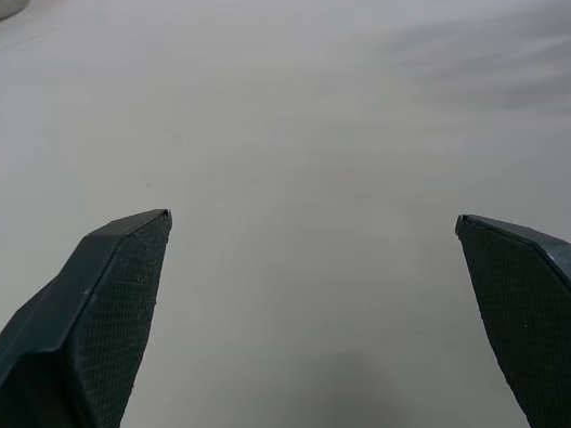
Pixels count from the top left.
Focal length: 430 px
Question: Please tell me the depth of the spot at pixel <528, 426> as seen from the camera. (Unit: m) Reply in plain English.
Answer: The range from the camera to the spot at pixel <528, 426> is 0.09 m.

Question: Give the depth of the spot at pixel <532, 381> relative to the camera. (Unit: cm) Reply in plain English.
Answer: The spot at pixel <532, 381> has a depth from the camera of 7 cm.

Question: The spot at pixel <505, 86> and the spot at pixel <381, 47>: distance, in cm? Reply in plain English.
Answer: The direct distance between the spot at pixel <505, 86> and the spot at pixel <381, 47> works out to 8 cm.

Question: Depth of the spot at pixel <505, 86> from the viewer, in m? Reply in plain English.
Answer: The spot at pixel <505, 86> is at a depth of 0.21 m.

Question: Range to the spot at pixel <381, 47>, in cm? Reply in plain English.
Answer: Measured from the camera, the spot at pixel <381, 47> is 26 cm away.

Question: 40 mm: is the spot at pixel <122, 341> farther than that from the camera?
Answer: Yes.

